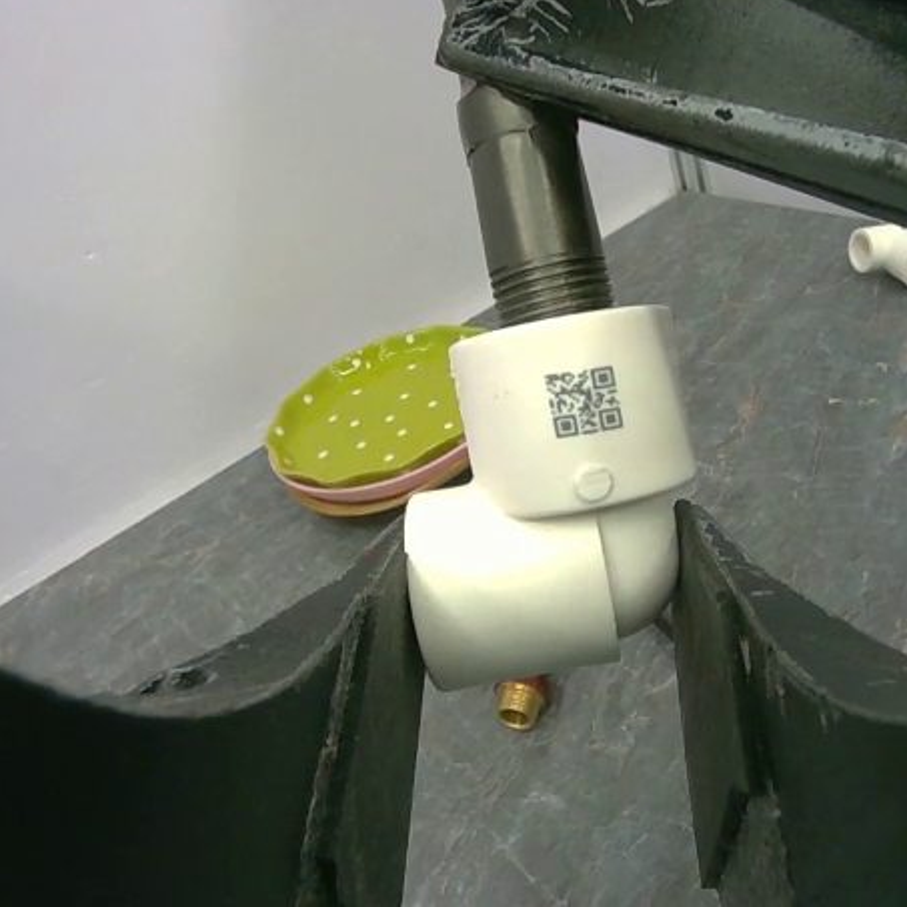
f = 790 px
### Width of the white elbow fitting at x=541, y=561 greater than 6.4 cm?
nope

